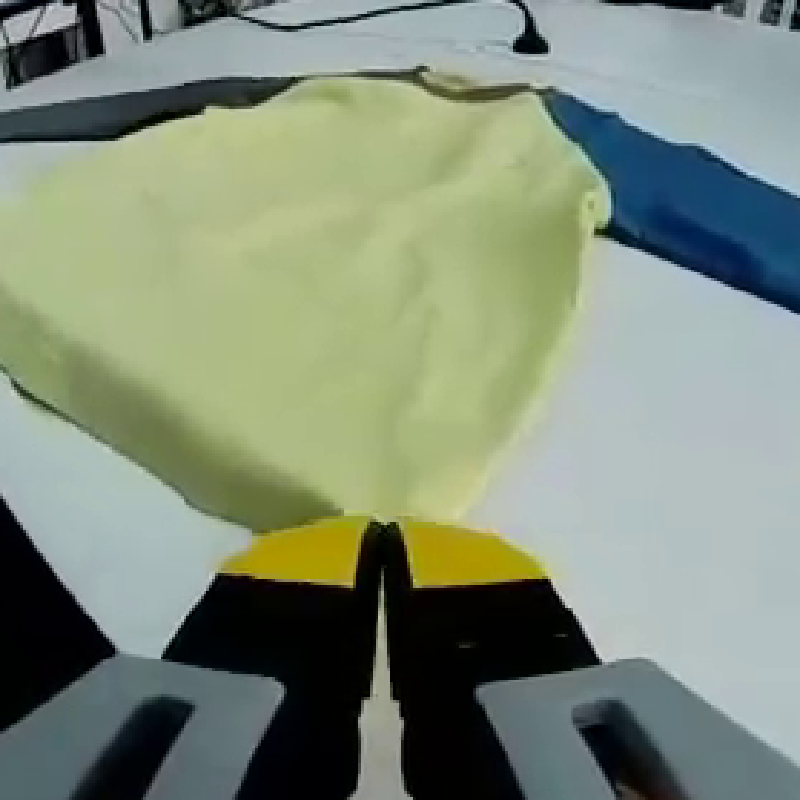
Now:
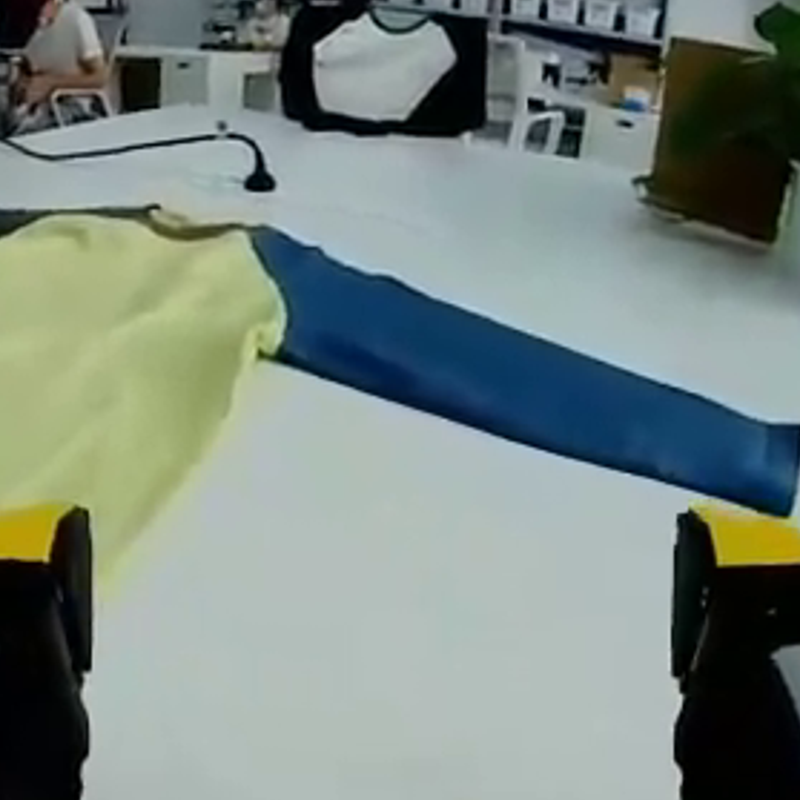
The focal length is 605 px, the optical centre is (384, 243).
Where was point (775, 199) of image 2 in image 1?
out of view
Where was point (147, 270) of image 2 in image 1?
[438, 134]
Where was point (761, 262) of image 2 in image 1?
out of view
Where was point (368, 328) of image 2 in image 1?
[697, 204]
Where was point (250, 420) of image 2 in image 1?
[599, 302]
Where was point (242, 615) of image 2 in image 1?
[622, 551]
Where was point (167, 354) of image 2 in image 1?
[485, 226]
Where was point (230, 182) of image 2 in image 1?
[497, 46]
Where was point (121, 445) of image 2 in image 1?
[452, 336]
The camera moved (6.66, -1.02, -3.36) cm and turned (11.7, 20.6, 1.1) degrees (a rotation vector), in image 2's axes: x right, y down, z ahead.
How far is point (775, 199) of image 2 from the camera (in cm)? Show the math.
Same point in image 1: out of view, so can't triangulate
Estimated depth ~ 69.7 cm
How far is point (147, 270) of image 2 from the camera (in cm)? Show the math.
Same point in image 1: (438, 134)
Lens distortion: too large to triangulate
Estimated depth ~ 42.8 cm
